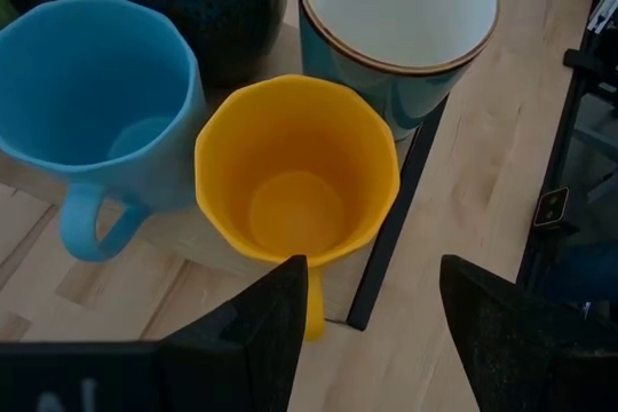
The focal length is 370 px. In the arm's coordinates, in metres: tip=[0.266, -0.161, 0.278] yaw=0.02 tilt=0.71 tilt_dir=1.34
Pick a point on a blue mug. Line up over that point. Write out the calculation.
Blue mug: at (394, 47)
Where the gripper would land: (298, 320)
Gap right in the picture ≈ 0.014 m
Gap up in the picture ≈ 0.100 m
Picture right, in the arm's axes = (cos(yaw), sin(yaw)) = (cos(0.02), sin(0.02)) = (1.000, 0.020)
Picture up, in the arm's axes = (-sin(yaw), cos(yaw)) = (-0.020, 1.000)
Move = gap right * picture right + gap up * picture up = 0.014 * (1.000, 0.020) + 0.100 * (-0.020, 1.000) = (0.012, 0.100) m
Goal = tip + move = (0.266, -0.161) + (0.012, 0.100) = (0.278, -0.061) m
Length of the move = sqrt(0.012^2 + 0.100^2) = 0.101 m
Lined up already (within 0.02 m)? 0.101 >= 0.02, so no
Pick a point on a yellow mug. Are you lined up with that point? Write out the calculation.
Yellow mug: at (298, 181)
Where the gripper would land: (298, 320)
Gap right in the picture ≈ -0.017 m
Gap up in the picture ≈ 0.078 m
Picture right, in the arm's axes = (cos(yaw), sin(yaw)) = (cos(0.02), sin(0.02)) = (1.000, 0.020)
Picture up, in the arm's axes = (-sin(yaw), cos(yaw)) = (-0.020, 1.000)
Move = gap right * picture right + gap up * picture up = -0.017 * (1.000, 0.020) + 0.078 * (-0.020, 1.000) = (-0.019, 0.078) m
Goal = tip + move = (0.266, -0.161) + (-0.019, 0.078) = (0.247, -0.083) m
Length of the move = sqrt((-0.019)^2 + 0.078^2) = 0.080 m
Lined up (within 0.02 m)? 0.080 >= 0.02, so no
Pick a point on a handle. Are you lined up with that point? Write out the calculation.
Handle: at (86, 193)
Where the gripper would land: (298, 320)
Gap right in the picture ≈ -0.110 m
Gap up in the picture ≈ 0.039 m
Picture right, in the arm's axes = (cos(yaw), sin(yaw)) = (cos(0.02), sin(0.02)) = (1.000, 0.020)
Picture up, in the arm's axes = (-sin(yaw), cos(yaw)) = (-0.020, 1.000)
Move = gap right * picture right + gap up * picture up = -0.110 * (1.000, 0.020) + 0.039 * (-0.020, 1.000) = (-0.111, 0.037) m
Goal = tip + move = (0.266, -0.161) + (-0.111, 0.037) = (0.155, -0.124) m
Length of the move = sqrt((-0.111)^2 + 0.037^2) = 0.117 m
Lined up (within 0.02 m)? 0.117 >= 0.02, so no
